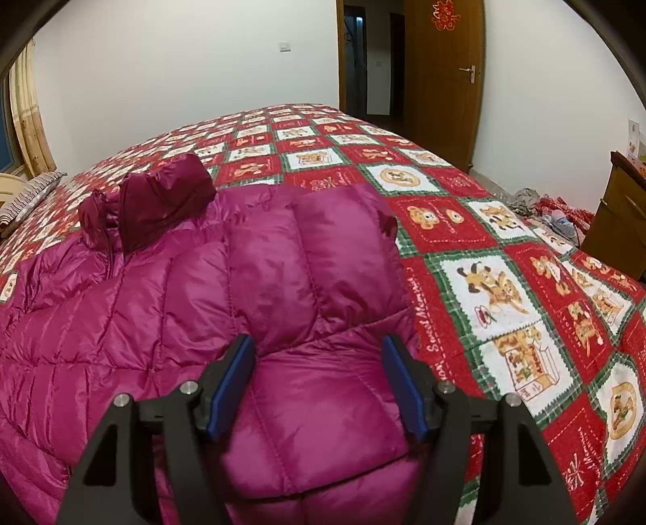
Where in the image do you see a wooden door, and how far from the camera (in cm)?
[440,81], 143.0 cm

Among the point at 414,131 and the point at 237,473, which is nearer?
the point at 237,473

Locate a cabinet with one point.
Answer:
(618,210)

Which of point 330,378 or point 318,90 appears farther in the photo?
point 318,90

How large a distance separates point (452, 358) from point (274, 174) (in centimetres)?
28.7

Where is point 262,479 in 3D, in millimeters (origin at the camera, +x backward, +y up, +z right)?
(-62, -70, -18)

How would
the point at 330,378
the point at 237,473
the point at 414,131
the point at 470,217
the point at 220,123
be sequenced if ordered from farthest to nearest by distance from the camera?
1. the point at 414,131
2. the point at 220,123
3. the point at 470,217
4. the point at 330,378
5. the point at 237,473

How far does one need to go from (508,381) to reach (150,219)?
295mm

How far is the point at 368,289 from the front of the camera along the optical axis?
0.377 feet

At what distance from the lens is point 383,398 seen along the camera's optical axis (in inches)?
3.60

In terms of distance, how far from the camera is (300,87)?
5.163ft

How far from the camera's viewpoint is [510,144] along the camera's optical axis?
116.7cm

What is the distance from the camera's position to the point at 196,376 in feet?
0.329

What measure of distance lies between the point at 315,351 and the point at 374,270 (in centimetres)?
4.7

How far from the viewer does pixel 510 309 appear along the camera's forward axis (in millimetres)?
133

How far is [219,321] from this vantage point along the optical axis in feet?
0.388

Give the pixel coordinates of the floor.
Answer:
[388,123]

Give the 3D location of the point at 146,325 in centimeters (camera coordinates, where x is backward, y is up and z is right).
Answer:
(-11.6, -2.9, -9.7)

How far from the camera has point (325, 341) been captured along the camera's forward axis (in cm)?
11.2

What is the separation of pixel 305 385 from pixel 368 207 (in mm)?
99
